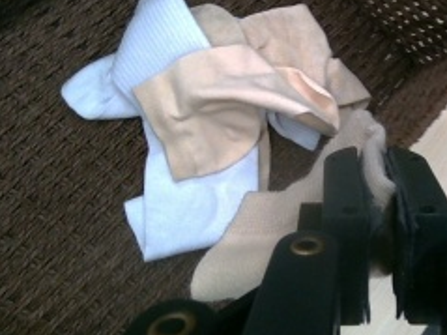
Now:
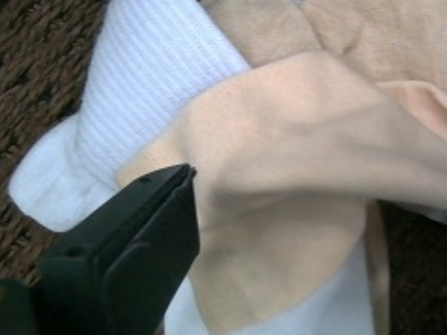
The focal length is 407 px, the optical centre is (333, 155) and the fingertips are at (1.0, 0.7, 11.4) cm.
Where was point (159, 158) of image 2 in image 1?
[160, 82]
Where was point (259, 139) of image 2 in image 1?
[213, 78]
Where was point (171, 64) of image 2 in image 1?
[172, 38]
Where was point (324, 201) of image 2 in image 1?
[241, 114]
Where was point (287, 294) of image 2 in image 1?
[215, 163]
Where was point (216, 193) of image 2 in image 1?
[190, 98]
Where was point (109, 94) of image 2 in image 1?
[136, 48]
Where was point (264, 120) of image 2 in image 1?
[216, 71]
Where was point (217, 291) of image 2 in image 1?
[180, 154]
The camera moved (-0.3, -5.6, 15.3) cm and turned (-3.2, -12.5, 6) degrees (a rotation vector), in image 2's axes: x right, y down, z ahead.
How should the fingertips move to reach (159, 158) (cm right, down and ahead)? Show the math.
Same point in image 1: (160, 82)
Lens distortion: small
With the camera's turn undone = (160, 82) rotated by (3.2, 12.5, -6) degrees = (249, 77)
Shift in x = 249 − 159 = 90 px
Pixels from centre = 249 − 333 = -84 px
Depth = (focal length × move right − pixels from centre × move ahead) ÷ shift = (407 × (-0.3) − (-84) × 15.3) ÷ 90 = (-122.1 − (-1285.2)) ÷ 90 = 1163.1 ÷ 90 = 12.9 cm
Right of the camera = (x − centre x) × depth ÷ focal length = (159 − 333) × 12.9 ÷ 407 = -5.5 cm
Down from the camera = (y − centre y) × depth ÷ focal length = (158 − 155) × 12.9 ÷ 407 = 0.1 cm
From the fingertips = (right, down, depth) − fingertips = (-5.5, 0.1, 12.9) − (1.0, 0.7, 11.4) = (-6.5, -0.6, 1.5) cm
Between the fingers? no
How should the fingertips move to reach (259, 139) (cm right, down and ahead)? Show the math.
Same point in image 1: (213, 78)
Lens distortion: small
With the camera's turn undone = (213, 78) rotated by (3.2, 12.5, -6) degrees = (296, 66)
Shift in y = 66 − 139 = -73 px
Pixels from centre = 66 − 155 = -89 px
Depth = (focal length × move down − pixels from centre × move ahead) ÷ shift = (407 × (-5.6) − (-89) × 15.3) ÷ (-73) = (-2279.2 − (-1361.7)) ÷ (-73) = -917.5 ÷ (-73) = 12.6 cm
Right of the camera = (x − centre x) × depth ÷ focal length = (259 − 333) × 12.6 ÷ 407 = -2.3 cm
Down from the camera = (y − centre y) × depth ÷ focal length = (139 − 155) × 12.6 ÷ 407 = -0.5 cm
From the fingertips = (right, down, depth) − fingertips = (-2.3, -0.5, 12.6) − (1.0, 0.7, 11.4) = (-3.3, -1.2, 1.2) cm
Between the fingers? no
